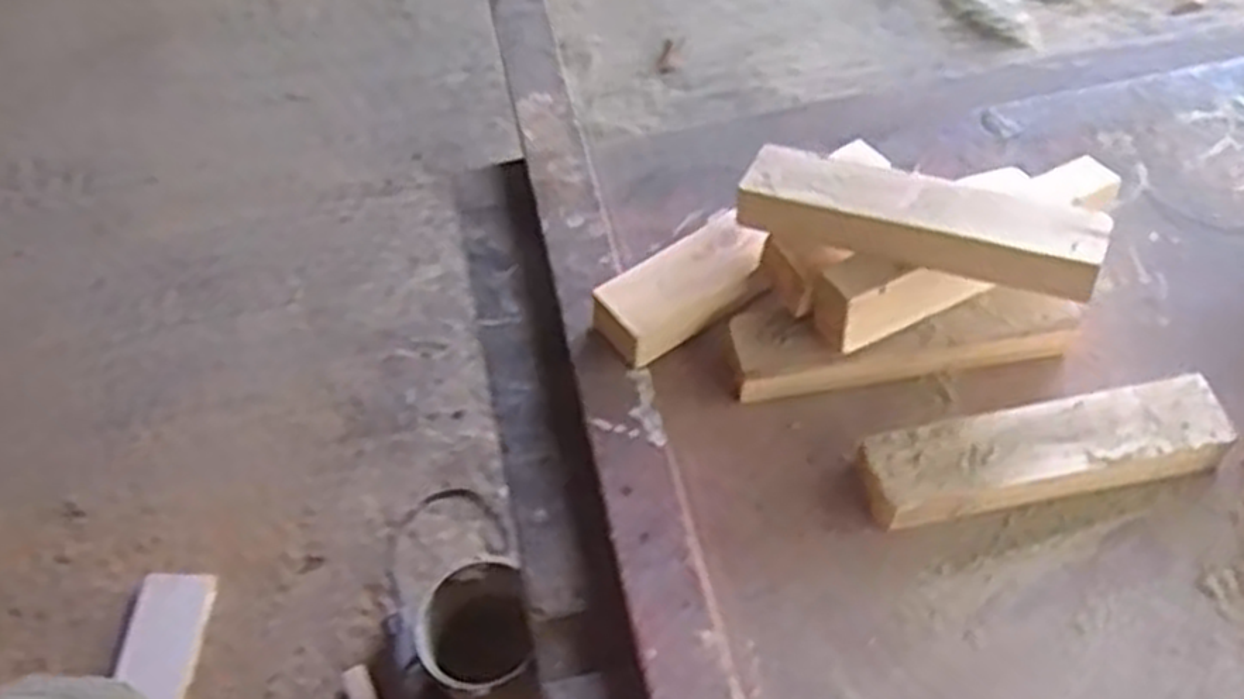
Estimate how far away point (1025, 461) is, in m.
0.735
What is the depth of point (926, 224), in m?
0.738
